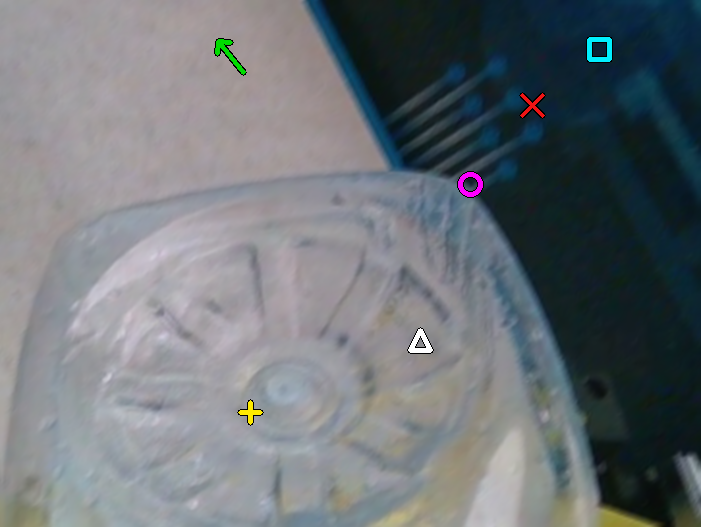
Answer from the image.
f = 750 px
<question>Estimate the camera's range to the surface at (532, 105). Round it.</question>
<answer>Its depth is about 28 inches.</answer>
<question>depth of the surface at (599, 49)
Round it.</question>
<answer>Close to 27 inches.</answer>
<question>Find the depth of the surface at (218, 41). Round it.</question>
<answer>Roughly 25 inches from the viewpoint.</answer>
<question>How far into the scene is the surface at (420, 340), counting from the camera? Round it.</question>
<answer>3 inches.</answer>
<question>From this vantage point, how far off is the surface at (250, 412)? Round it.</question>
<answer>Roughly 3 inches from the viewpoint.</answer>
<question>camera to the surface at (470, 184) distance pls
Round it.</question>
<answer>Maybe 30 inches.</answer>
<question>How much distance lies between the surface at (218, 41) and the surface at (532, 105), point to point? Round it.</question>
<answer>Roughly 12 inches.</answer>
